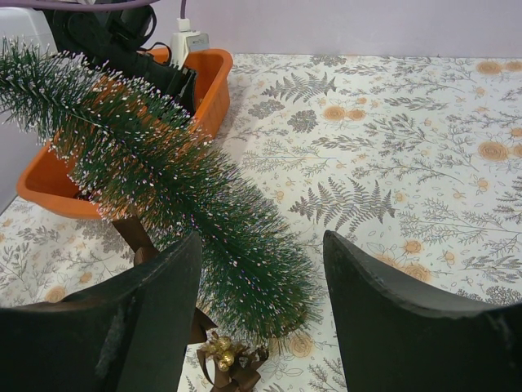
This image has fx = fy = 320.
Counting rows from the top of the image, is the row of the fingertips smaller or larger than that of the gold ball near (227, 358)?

smaller

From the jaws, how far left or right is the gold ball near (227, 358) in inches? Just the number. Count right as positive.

-1.4

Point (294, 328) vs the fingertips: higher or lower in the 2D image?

lower

